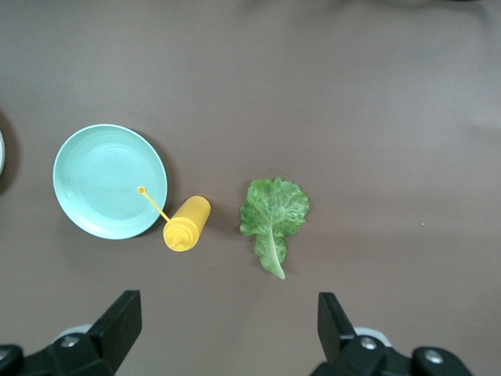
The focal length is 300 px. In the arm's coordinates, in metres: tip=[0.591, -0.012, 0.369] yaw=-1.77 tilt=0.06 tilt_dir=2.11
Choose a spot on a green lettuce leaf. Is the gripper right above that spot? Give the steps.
Green lettuce leaf: at (275, 207)
Going straight down, the gripper lands at: (253, 192)
Error right in the image ≈ 0.038 m
Error up in the image ≈ -0.027 m
Image right, in the arm's axes = (cos(yaw), sin(yaw)) = (cos(-1.77), sin(-1.77)) = (-0.198, -0.980)
Image up, in the arm's axes = (-sin(yaw), cos(yaw)) = (0.980, -0.198)
Move = error right × image right + error up × image up = 0.038 × (-0.198, -0.980) + (-0.027) × (0.980, -0.198) = (-0.034, -0.032) m
Target = tip + move = (0.591, -0.012) + (-0.034, -0.032) = (0.557, -0.044) m
Distance to move = √((-0.034)² + (-0.032)²) = 0.047 m
Lined up (within 0.02 m)? 0.047 ≥ 0.02, so no
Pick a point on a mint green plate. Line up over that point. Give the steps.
Mint green plate: at (105, 160)
Going straight down, the gripper lands at: (253, 192)
Error right in the image ≈ -0.257 m
Error up in the image ≈ 0.054 m
Image right, in the arm's axes = (cos(yaw), sin(yaw)) = (cos(-1.77), sin(-1.77)) = (-0.198, -0.980)
Image up, in the arm's axes = (-sin(yaw), cos(yaw)) = (0.980, -0.198)
Move = error right × image right + error up × image up = -0.257 × (-0.198, -0.980) + 0.054 × (0.980, -0.198) = (0.104, 0.241) m
Target = tip + move = (0.591, -0.012) + (0.104, 0.241) = (0.695, 0.229) m
Distance to move = √(0.104² + 0.241²) = 0.262 m
Lined up to begin with (within 0.02 m)? 0.262 ≥ 0.02, so no
